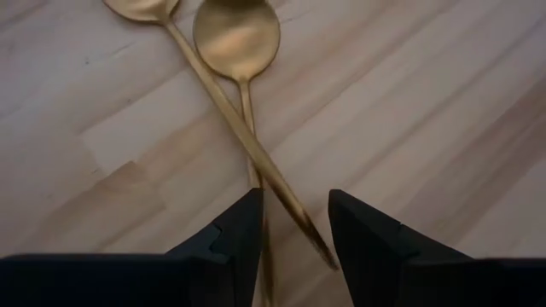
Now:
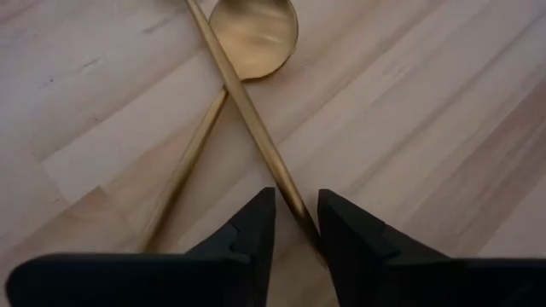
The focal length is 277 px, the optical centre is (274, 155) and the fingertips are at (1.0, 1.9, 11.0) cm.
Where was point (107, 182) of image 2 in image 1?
[138, 158]
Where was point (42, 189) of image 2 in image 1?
[81, 160]
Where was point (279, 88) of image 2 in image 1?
[288, 84]
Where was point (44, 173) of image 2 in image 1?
[83, 145]
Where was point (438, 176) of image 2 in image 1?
[433, 169]
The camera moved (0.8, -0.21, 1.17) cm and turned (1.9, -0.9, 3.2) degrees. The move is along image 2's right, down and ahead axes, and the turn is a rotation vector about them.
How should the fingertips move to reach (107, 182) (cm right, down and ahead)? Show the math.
Match in image 1: (138, 158)
Lens distortion: small
Corrected for the turn = (138, 158) rotated by (-1.9, 0.9, -3.2) degrees = (144, 175)
Parallax in x = 144 - 107 = 37 px
Pixels from centre = 144 - 274 = -130 px
Depth = (focal length × move right - pixels from centre × move ahead) / parallax = (277 × 0.8 - (-130) × 1.17) / 37 = (221.6 - (-152.1)) / 37 = 373.7 / 37 = 10.1 cm
Right of the camera = (x - centre x) × depth / focal length = (107 - 274) × 10.1 / 277 = -6.1 cm
Down from the camera = (y - centre y) × depth / focal length = (182 - 155) × 10.1 / 277 = 1.0 cm
From the fingertips = (right, down, depth) - fingertips = (-6.1, 1.0, 10.1) - (1.0, 1.9, 11.0) = (-7.1, -0.9, -0.9) cm
Would closing now pinch that exact spot? no
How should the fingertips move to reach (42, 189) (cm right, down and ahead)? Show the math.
Match in image 1: (81, 160)
Lens distortion: small
Corrected for the turn = (81, 160) rotated by (-1.9, 0.9, -3.2) degrees = (88, 180)
Parallax in x = 88 - 42 = 46 px
Pixels from centre = 88 - 274 = -186 px
Depth = (focal length × move right - pixels from centre × move ahead) / parallax = (277 × 0.8 - (-186) × 1.17) / 46 = (221.6 - (-217.62)) / 46 = 439.22 / 46 = 9.5 cm
Right of the camera = (x - centre x) × depth / focal length = (42 - 274) × 9.5 / 277 = -8.0 cm
Down from the camera = (y - centre y) × depth / focal length = (189 - 155) × 9.5 / 277 = 1.2 cm
From the fingertips = (right, down, depth) - fingertips = (-8.0, 1.2, 9.5) - (1.0, 1.9, 11.0) = (-9.0, -0.7, -1.5) cm
Would closing now pinch that exact spot? no
